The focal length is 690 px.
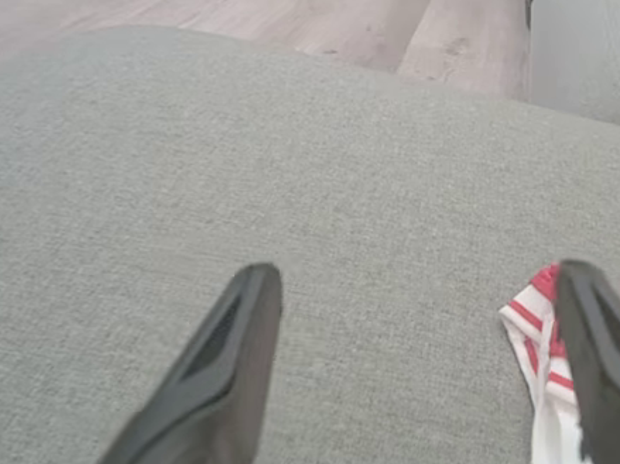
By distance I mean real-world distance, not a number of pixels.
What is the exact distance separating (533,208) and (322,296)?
0.133 m

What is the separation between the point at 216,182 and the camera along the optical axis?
344 millimetres

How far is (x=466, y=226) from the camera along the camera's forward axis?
0.329m

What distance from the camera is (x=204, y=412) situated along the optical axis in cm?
7.9

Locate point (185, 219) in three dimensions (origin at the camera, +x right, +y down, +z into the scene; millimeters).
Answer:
(-54, -6, 318)

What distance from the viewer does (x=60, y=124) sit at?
0.387 metres

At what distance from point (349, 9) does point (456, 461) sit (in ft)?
5.353

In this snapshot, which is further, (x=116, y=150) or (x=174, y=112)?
(x=174, y=112)

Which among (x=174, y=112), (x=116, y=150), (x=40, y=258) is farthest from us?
(x=174, y=112)

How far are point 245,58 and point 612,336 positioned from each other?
0.431 meters

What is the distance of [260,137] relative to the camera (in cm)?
38.4

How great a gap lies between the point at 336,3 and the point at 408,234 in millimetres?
1547

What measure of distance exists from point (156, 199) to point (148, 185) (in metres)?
0.013

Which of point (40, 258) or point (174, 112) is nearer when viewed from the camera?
point (40, 258)

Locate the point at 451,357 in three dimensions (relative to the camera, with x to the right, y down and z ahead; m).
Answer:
(0.054, 0.048, 0.261)

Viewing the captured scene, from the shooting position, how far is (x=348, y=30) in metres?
1.613

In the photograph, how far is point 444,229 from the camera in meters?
0.325

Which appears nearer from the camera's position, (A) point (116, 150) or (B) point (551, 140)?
(A) point (116, 150)

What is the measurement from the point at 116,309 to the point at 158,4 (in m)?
1.431

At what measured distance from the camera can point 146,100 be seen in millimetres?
415

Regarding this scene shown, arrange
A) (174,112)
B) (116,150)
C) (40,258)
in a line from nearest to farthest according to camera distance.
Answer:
(40,258) → (116,150) → (174,112)

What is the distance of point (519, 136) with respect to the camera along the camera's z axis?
42.4 centimetres

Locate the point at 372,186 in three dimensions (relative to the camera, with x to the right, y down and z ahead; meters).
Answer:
(0.032, -0.023, 0.349)
